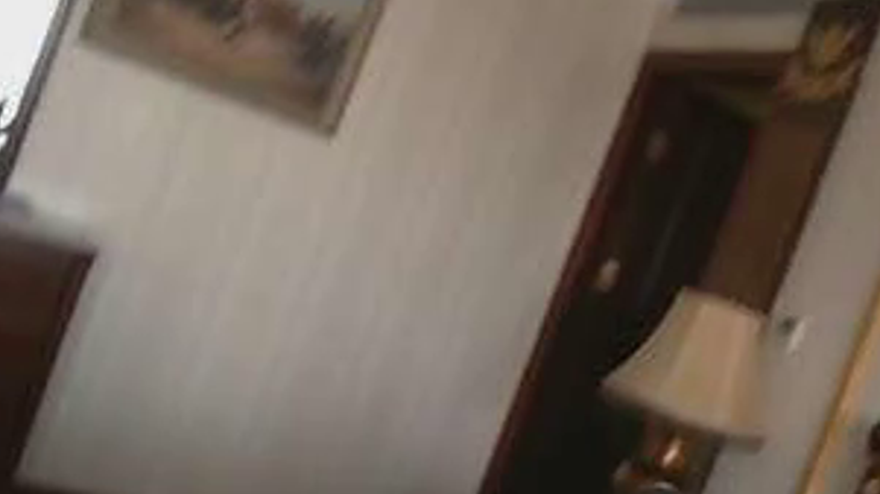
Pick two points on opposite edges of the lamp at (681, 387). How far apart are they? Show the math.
Actual size ~ 37.7 cm
Edges: (603, 387), (761, 387)
Size in the image = 761 - 603 = 158 px
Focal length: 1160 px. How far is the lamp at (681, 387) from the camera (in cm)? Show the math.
Distance from the camera = focal length * actual size / size in the image = 1160 * 37.7 / 158 = 276.8 cm
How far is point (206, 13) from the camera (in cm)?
327.0
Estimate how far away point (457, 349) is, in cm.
382.9
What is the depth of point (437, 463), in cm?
386.4
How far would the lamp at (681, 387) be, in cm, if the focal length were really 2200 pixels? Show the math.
Distance from the camera = focal length * actual size / size in the image = 2200 * 37.7 / 158 = 524.9 cm
